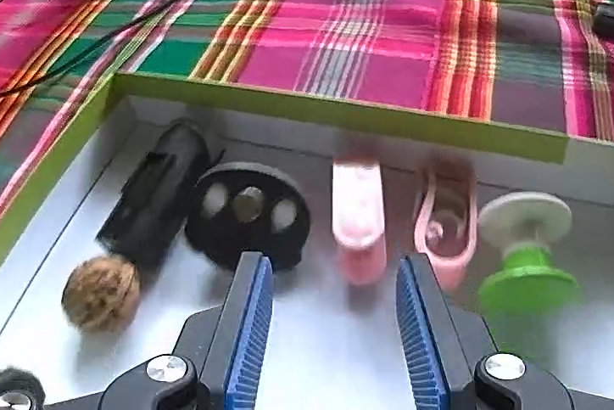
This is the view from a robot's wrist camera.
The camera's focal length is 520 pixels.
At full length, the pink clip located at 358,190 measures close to 4.5 cm.
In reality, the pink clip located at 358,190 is 1.7 cm wide.
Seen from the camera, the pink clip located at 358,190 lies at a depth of 18.3 cm.
